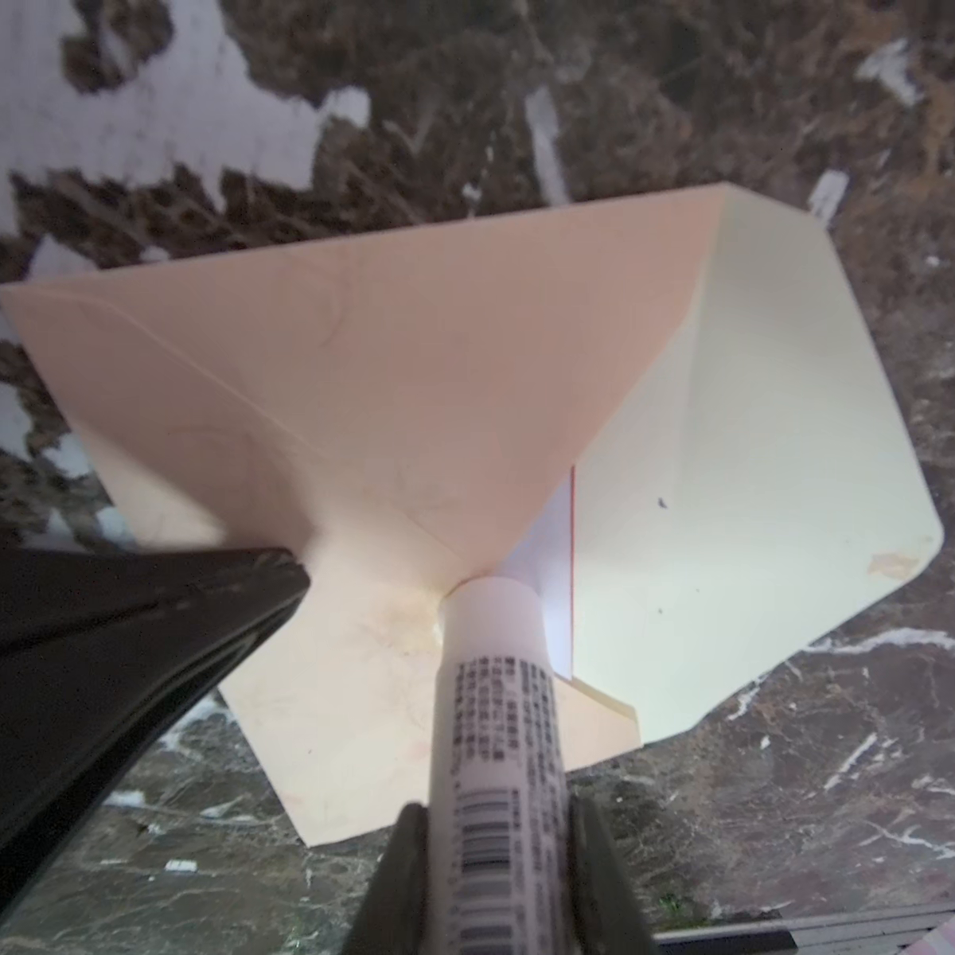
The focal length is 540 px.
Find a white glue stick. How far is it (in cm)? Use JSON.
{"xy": [498, 827], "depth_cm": 8.1}
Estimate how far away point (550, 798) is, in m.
0.087
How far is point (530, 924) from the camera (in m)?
0.072
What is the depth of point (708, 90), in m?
0.084
